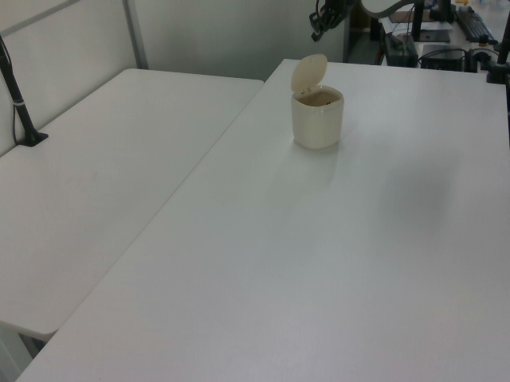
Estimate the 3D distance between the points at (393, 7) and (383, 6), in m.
0.02
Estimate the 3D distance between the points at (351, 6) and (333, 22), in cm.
8.1
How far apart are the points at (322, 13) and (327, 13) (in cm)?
1.4
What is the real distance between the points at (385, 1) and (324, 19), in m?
0.25
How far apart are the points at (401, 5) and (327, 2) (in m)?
0.24
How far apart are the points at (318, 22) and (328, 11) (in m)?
0.04
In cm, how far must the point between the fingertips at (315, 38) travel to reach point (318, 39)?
1.4
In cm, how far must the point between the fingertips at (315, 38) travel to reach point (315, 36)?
2.4
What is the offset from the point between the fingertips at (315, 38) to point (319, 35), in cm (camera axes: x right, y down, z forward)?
0.9, 0.0, -2.8
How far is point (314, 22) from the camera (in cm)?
121.1
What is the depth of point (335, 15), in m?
1.23
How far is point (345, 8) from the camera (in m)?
1.17
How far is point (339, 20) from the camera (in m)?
1.27
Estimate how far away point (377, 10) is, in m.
1.01
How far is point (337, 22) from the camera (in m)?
1.27
